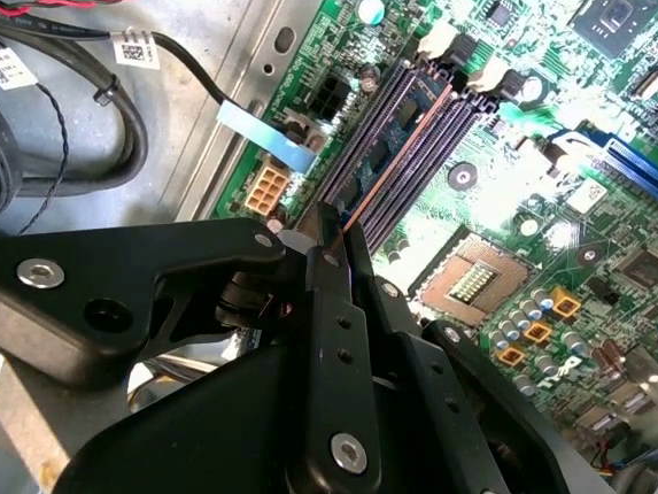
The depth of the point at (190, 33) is 16.5cm.
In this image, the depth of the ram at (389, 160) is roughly 17.3cm.
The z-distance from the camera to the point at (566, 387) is 25.7cm.
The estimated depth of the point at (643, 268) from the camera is 21.1cm.
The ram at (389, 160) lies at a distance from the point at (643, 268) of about 13.4cm.
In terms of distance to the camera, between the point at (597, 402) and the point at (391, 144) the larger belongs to the point at (597, 402).
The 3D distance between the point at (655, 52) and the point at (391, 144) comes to 9.8cm.
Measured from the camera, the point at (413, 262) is 20.5cm away.
